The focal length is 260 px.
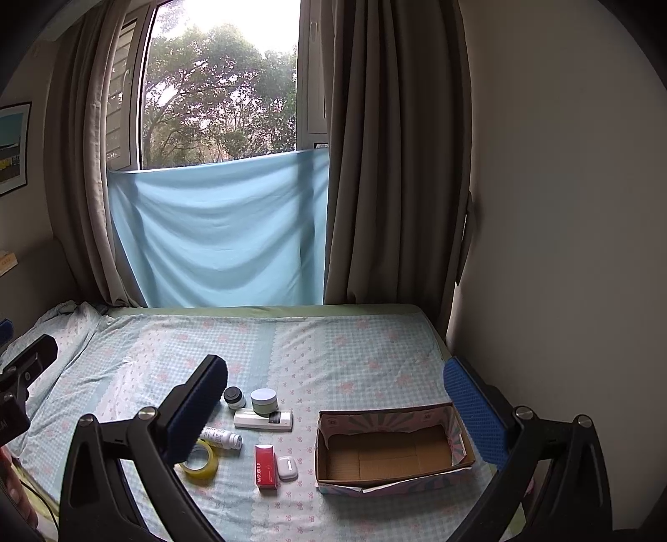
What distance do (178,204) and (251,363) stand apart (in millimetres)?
841

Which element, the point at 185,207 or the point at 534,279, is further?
the point at 185,207

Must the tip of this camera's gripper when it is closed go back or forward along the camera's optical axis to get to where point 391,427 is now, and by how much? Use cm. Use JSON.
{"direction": "forward", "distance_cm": 39.9}

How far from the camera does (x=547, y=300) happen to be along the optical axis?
503 millimetres

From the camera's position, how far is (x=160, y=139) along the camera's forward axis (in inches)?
35.14

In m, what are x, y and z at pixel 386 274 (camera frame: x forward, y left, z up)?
(1.050, -0.219, 0.043)

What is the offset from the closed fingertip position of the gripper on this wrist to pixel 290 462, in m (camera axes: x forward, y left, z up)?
(0.343, 0.099, -0.367)

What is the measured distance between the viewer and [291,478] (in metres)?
0.443

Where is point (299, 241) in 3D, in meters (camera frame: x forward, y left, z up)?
(1.162, 0.157, 0.202)

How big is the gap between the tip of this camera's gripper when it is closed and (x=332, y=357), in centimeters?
68.9

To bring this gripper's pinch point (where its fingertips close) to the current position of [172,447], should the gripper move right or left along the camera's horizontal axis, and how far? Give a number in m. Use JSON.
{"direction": "left", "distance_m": 0.053}

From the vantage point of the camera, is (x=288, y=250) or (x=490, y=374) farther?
(x=288, y=250)

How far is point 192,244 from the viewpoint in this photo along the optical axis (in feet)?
3.654

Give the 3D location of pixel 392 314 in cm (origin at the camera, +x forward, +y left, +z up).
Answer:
(98.2, -22.7, -11.6)

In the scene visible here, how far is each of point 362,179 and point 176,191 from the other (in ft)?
2.834

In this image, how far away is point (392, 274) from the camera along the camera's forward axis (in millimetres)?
1049

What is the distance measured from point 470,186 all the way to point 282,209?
2.610 feet

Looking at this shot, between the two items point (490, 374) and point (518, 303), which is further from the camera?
point (490, 374)

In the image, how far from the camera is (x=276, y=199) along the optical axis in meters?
1.063

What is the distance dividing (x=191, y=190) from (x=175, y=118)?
40.4 centimetres

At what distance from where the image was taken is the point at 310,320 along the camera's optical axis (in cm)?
94.3

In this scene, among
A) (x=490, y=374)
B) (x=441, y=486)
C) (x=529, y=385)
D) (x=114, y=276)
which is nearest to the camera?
(x=441, y=486)

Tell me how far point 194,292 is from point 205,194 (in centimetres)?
52.6

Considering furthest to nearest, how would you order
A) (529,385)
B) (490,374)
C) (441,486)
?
(490,374) → (529,385) → (441,486)

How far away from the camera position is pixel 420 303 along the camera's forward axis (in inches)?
43.66

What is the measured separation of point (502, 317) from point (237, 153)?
48.87 inches

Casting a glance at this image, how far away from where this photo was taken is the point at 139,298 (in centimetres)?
116.8
